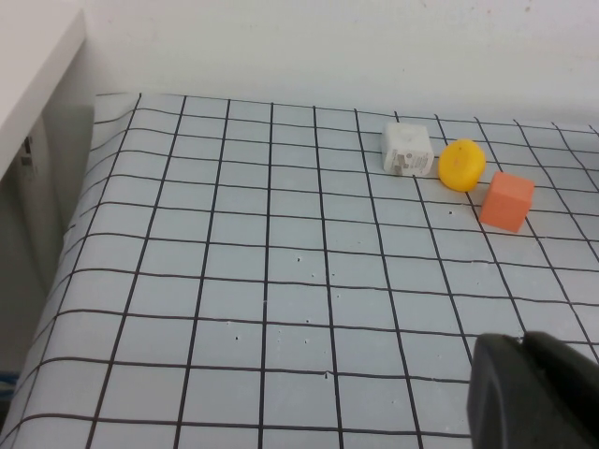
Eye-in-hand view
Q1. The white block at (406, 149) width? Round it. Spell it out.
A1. Five centimetres.

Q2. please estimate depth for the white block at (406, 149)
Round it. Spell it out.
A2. Fifty-five centimetres.

